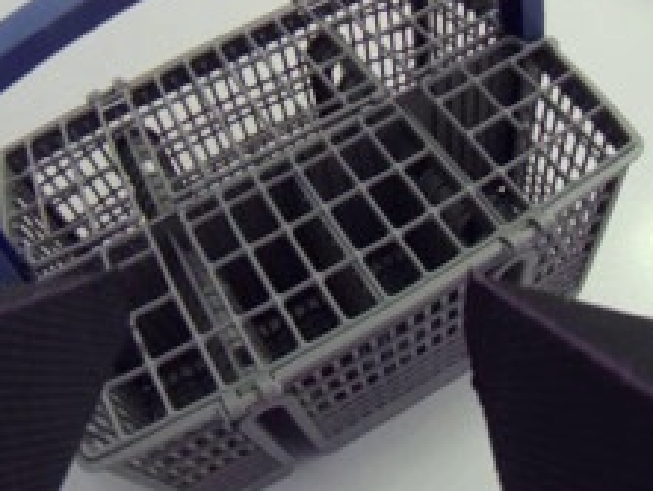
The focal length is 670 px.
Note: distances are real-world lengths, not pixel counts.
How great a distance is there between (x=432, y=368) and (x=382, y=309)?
8.5 cm

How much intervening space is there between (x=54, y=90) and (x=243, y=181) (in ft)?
0.946

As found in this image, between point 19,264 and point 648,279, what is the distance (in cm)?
28.5

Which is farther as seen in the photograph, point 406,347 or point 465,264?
point 406,347

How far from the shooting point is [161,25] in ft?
1.542

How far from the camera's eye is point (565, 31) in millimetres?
407

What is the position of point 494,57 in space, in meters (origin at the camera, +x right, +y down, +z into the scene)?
(0.066, -0.072, 0.247)

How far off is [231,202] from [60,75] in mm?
303

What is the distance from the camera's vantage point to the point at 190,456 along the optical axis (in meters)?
0.229

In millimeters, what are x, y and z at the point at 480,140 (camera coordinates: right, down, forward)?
(55, -37, 233)

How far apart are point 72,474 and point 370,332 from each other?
0.650 ft

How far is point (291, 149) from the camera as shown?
9.41 inches

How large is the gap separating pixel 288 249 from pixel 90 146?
0.094m

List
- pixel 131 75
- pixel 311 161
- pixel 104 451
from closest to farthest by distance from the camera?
pixel 104 451 < pixel 311 161 < pixel 131 75

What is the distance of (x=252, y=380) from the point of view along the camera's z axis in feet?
0.652

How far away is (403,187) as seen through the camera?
0.801ft

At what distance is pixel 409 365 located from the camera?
259mm

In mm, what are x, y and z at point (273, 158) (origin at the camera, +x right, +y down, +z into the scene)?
(-19, -31, 239)

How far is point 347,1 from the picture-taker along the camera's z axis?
0.924 feet

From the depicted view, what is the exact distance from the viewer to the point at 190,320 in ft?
0.683

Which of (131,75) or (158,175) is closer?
(158,175)

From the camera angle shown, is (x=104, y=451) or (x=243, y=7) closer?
(x=104, y=451)

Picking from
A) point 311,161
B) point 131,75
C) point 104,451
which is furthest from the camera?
point 131,75
